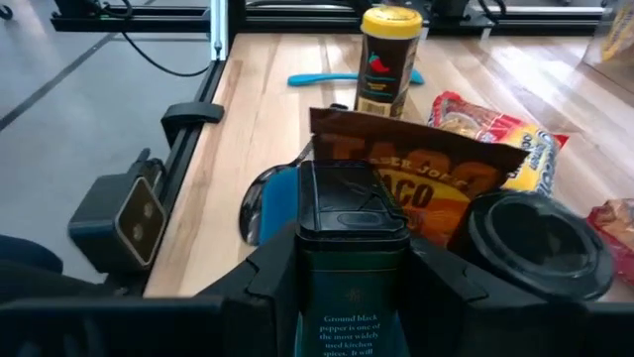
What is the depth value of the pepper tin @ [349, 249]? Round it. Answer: 8 centimetres
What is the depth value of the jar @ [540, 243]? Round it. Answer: 10 centimetres
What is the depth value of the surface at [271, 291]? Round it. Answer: 6 centimetres
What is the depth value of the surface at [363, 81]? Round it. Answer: 29 centimetres
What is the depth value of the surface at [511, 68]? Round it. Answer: 46 centimetres
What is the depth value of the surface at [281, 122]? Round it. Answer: 34 centimetres
